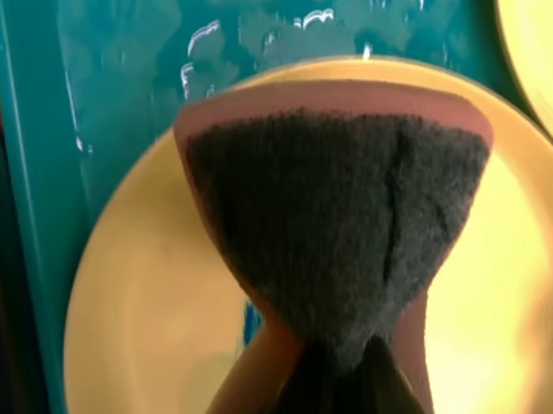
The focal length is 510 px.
The sponge at 336,213 — depth (metres)? Format: JSON
=> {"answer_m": 0.090}
Depth of the yellow-green plate at 157,307 from the viewer (metres)? Format: JSON
=> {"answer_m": 0.175}
What's the camera's distance to the point at 519,228 (metres)? Format: JSON
=> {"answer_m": 0.183}
Estimate how far from the lens the point at 238,248 is. Use metres. Format: JSON
=> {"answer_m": 0.095}
Distance from camera: which is greater, the point at 120,33 or the point at 258,217? Format: JSON
=> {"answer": "point at 120,33"}
Need depth of the point at 148,357 from the camera. Use metres. Format: JSON
=> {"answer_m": 0.176}
